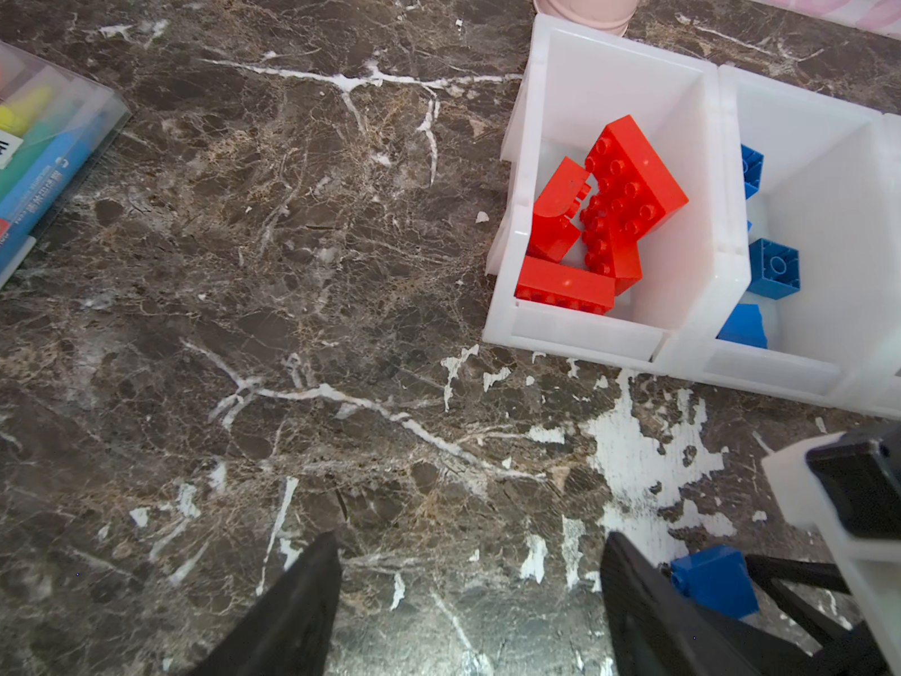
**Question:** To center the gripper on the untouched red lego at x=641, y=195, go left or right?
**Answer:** Right, I think.

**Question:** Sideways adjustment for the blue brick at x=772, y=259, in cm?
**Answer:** I'd say 23.1 cm right.

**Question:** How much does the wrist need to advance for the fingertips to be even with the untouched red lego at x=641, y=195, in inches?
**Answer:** 7.1 in in the pointing direction.

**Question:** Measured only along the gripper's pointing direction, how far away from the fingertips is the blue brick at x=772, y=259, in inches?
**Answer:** About 8.4 in along the axis.

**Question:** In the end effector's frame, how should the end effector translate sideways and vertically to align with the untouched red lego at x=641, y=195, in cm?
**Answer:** Shift 10.8 cm right and 5.6 cm up.

